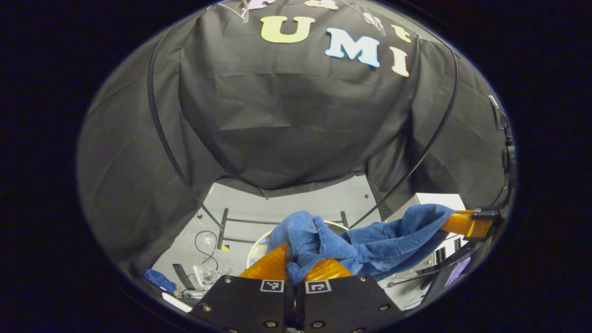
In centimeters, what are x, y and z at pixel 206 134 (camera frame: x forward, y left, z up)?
(82.9, 58.8, 25.6)

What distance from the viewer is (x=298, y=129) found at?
0.905m

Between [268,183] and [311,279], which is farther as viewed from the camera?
[268,183]

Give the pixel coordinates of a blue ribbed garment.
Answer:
(370, 245)

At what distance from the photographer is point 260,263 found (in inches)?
3.68

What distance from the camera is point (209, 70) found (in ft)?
1.782

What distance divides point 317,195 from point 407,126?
1.103 meters

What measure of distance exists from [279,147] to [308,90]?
0.458m

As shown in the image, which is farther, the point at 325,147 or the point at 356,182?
the point at 356,182

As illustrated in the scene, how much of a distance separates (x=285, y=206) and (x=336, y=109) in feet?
2.894

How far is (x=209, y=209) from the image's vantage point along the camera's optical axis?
0.981 metres

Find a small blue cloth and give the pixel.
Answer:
(159, 279)

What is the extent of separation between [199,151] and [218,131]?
0.242m

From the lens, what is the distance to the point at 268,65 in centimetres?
60.1

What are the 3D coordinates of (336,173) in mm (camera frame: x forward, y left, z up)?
(1312, -375, -46)

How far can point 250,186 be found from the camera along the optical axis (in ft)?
3.889

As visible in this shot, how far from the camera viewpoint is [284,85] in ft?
2.307

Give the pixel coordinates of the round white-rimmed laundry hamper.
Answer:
[255, 248]

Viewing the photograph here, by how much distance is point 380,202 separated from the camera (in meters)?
0.676

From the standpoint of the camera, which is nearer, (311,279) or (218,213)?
(311,279)
